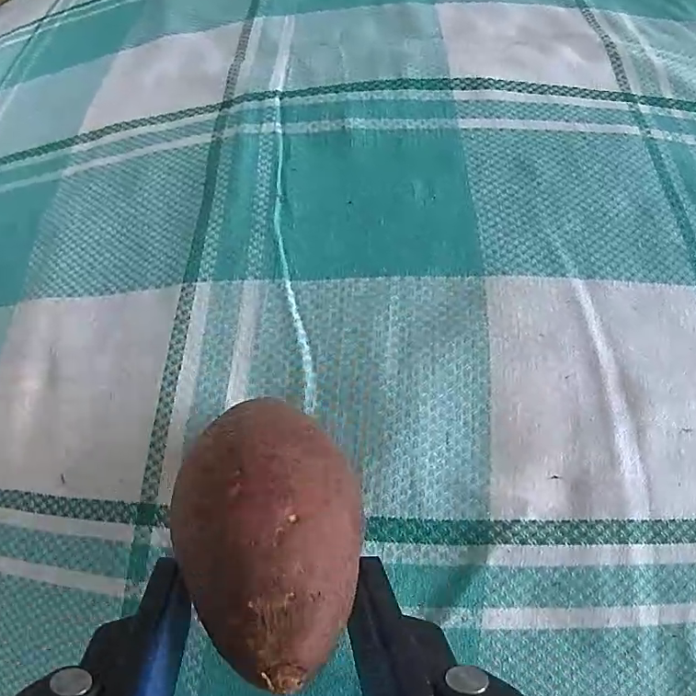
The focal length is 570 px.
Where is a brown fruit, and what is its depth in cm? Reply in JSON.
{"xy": [264, 508], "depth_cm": 9.7}
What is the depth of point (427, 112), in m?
0.19
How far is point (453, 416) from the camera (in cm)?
15.0
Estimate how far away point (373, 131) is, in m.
0.19
